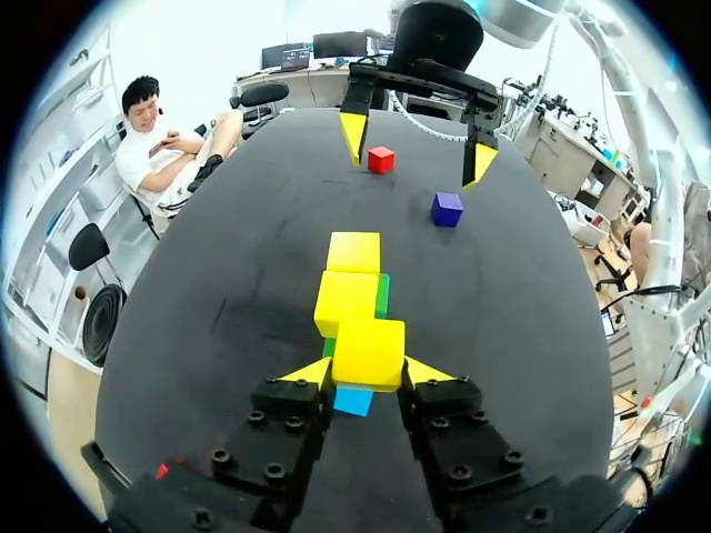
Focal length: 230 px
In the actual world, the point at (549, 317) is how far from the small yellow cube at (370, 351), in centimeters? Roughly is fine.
About 24 centimeters.

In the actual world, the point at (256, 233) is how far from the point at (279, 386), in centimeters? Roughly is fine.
About 23 centimeters.

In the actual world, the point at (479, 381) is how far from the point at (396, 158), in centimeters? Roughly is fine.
About 36 centimeters.

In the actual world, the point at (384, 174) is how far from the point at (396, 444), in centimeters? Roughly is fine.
About 35 centimeters.

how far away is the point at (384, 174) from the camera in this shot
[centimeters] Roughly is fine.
About 34 centimeters.

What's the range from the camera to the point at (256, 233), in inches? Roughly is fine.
About 10 inches.

